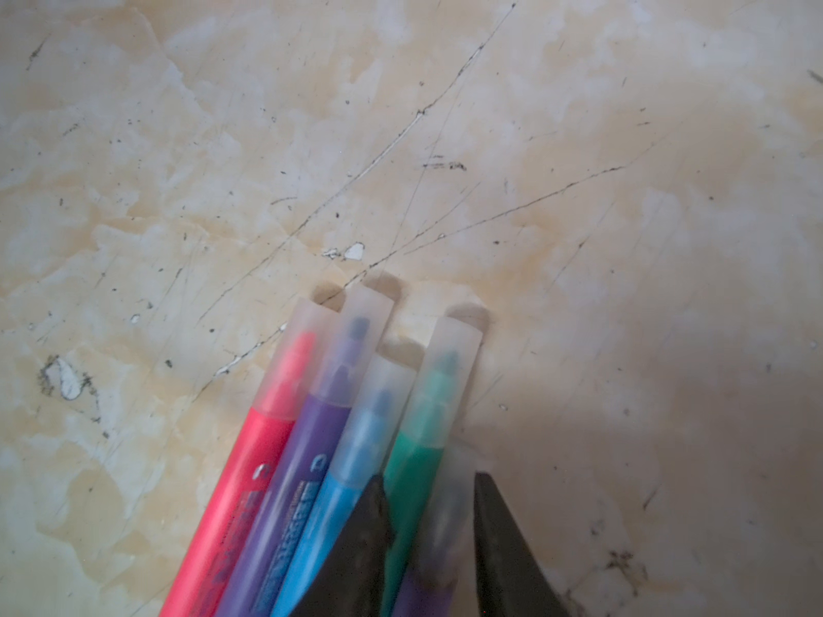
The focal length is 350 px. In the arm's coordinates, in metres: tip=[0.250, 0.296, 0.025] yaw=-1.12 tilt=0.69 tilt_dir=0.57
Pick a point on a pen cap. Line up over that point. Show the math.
Pen cap: at (450, 509)
Spot straight below the gripper: (437, 488)
Offset right in the image ≈ 0.004 m
Offset up in the image ≈ -0.005 m
Image right, in the arm's axes = (cos(yaw), sin(yaw)) = (cos(-1.12), sin(-1.12)) = (0.436, -0.900)
Image up, in the arm's axes = (-sin(yaw), cos(yaw)) = (0.900, 0.436)
Move = offset right × image right + offset up × image up = 0.004 × (0.436, -0.900) + (-0.005) × (0.900, 0.436) = (-0.003, -0.006) m
Goal = tip + move = (0.250, 0.296) + (-0.003, -0.006) = (0.247, 0.290) m
Distance to move = √((-0.003)² + (-0.006)²) = 0.007 m
Lined up before the move (within 0.02 m)? 0.007 < 0.02, so yes
